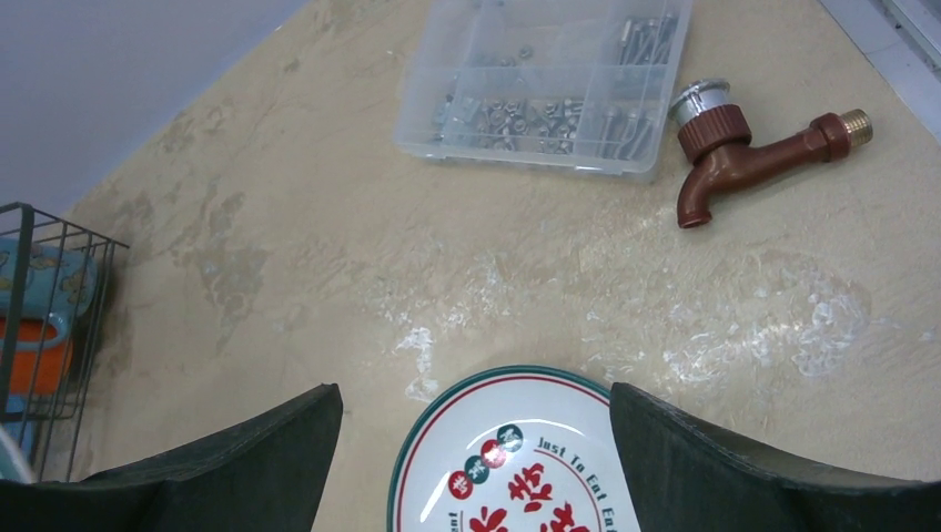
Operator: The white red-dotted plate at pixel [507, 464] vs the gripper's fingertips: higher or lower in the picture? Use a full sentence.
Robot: The white red-dotted plate at pixel [507, 464] is lower in the picture.
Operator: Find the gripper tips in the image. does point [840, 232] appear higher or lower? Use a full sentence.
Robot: Point [840, 232] is higher in the image.
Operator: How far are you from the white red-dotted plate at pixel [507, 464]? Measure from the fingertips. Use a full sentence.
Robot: The distance from the fingertips to the white red-dotted plate is 19.4cm.
